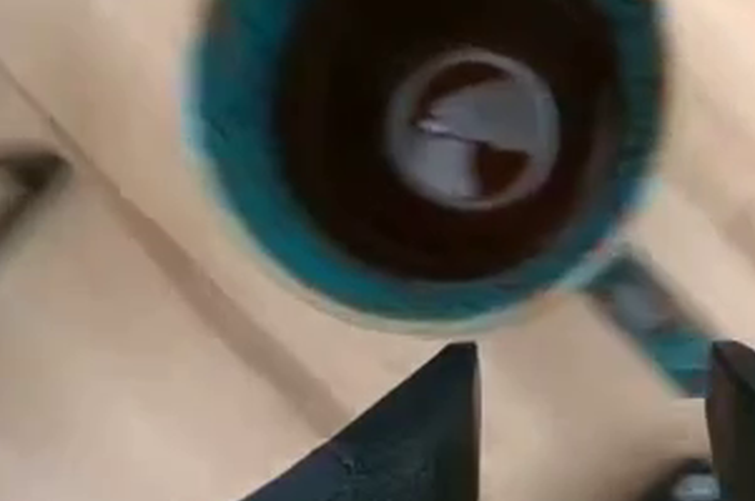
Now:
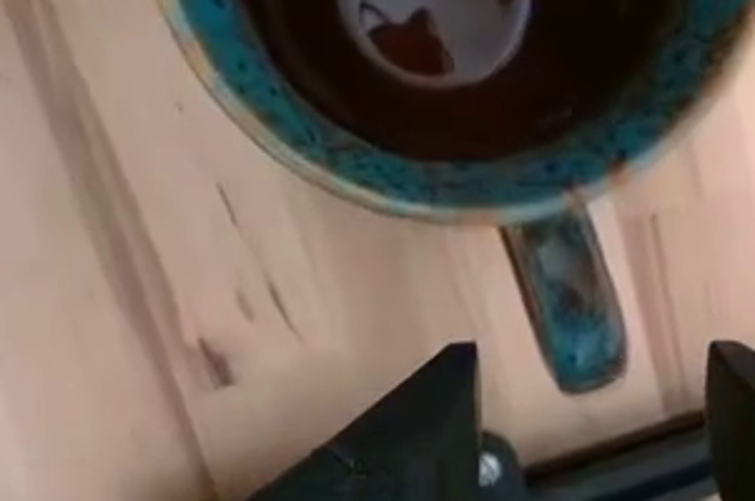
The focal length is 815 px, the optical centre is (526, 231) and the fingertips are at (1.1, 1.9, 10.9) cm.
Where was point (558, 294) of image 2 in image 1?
[654, 328]
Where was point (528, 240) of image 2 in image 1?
[601, 295]
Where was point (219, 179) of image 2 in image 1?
[386, 361]
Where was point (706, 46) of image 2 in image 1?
[648, 81]
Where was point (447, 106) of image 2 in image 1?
[533, 204]
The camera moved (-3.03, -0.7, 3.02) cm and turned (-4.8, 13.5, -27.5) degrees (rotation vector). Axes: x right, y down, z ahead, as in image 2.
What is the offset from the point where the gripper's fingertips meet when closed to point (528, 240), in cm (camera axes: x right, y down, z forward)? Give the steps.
In image 1: (601, 295)
Lens distortion: small
With the camera's turn undone = (601, 295) rotated by (4.8, -13.5, 27.5) degrees = (393, 211)
Disparity in x = 393 − 528 = -135 px
Pixels from centre = 393 − 526 = -133 px
Depth = (focal length × move right − pixels from centre × move ahead) / disparity = (815 × (-3.03) − (-133) × 3.02) / (-135) = (-2469.45 − (-401.66)) / (-135) = -2067.79 / (-135) = 15.3 cm
Right of the camera = (x − centre x) × depth / focal length = (528 − 526) × 15.3 / 815 = 0.0 cm
Down from the camera = (y − centre y) × depth / focal length = (240 − 231) × 15.3 / 815 = 0.2 cm
Offset = (right, down, depth) − fingertips = (0.0, 0.2, 15.3) − (1.1, 1.9, 10.9) = (-1.1, -1.7, 4.4) cm
Would the fingertips close on that exact spot? no
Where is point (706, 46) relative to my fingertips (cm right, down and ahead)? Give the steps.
In image 1: (648, 81)
Lens distortion: small
With the camera's turn undone = (648, 81) rotated by (4.8, -13.5, 27.5) degrees = (534, 43)
Disparity in x = 534 − 706 = -172 px
Pixels from centre = 534 − 526 = 8 px
Depth = (focal length × move right − pixels from centre × move ahead) / disparity = (815 × (-3.03) − 8 × 3.02) / (-172) = (-2469.45 − 24.16) / (-172) = -2493.61 / (-172) = 14.5 cm
Right of the camera = (x − centre x) × depth / focal length = (706 − 526) × 14.5 / 815 = 3.2 cm
Down from the camera = (y − centre y) × depth / focal length = (46 − 231) × 14.5 / 815 = -3.3 cm
Offset = (right, down, depth) − fingertips = (3.2, -3.3, 14.5) − (1.1, 1.9, 10.9) = (2.1, -5.2, 3.6) cm
Would the fingertips close on that exact spot? no
